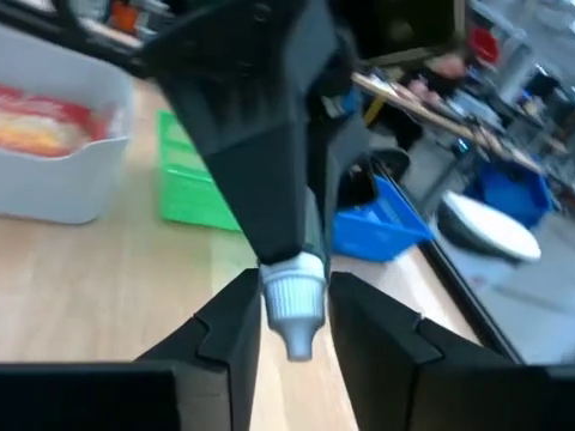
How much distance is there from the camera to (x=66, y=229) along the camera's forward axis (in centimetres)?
27.0

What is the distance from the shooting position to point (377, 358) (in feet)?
0.241

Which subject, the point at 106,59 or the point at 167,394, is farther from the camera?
the point at 106,59

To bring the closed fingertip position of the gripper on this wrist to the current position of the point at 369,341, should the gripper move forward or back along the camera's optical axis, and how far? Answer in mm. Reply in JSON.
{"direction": "back", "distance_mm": 33}

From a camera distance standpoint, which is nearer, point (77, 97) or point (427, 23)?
point (427, 23)

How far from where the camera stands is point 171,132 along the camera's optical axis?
0.380m

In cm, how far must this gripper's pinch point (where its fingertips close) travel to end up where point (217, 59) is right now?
7.2

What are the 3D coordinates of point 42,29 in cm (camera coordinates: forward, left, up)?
(49.5, 33.4, 25.4)

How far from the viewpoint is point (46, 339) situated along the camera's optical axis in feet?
0.667

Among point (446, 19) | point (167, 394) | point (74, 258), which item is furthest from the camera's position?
point (74, 258)

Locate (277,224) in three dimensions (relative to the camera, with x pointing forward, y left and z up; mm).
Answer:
(102, 3, -2)

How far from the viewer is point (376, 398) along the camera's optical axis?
0.246 feet

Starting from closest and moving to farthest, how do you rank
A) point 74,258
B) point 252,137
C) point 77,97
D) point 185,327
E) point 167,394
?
point 167,394
point 185,327
point 252,137
point 74,258
point 77,97

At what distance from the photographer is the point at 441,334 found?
69mm

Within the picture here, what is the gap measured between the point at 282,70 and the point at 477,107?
3.005 metres

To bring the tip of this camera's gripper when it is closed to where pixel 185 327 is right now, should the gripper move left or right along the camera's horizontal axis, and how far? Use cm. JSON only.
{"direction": "left", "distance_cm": 2.0}

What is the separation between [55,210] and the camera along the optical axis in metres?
0.260

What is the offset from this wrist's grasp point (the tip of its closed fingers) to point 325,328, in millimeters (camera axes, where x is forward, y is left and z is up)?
(215, -29, -75)

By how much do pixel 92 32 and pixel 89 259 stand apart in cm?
43.2

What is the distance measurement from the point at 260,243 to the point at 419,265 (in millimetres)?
439

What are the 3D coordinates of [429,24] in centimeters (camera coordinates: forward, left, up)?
(16.0, -5.7, 7.7)

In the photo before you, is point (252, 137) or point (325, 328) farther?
point (325, 328)

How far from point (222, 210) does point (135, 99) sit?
0.257 meters

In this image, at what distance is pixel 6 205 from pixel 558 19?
607.4 cm

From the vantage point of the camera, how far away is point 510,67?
4.954 meters

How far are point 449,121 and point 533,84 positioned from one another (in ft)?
10.699

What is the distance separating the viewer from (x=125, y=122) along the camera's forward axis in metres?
0.283
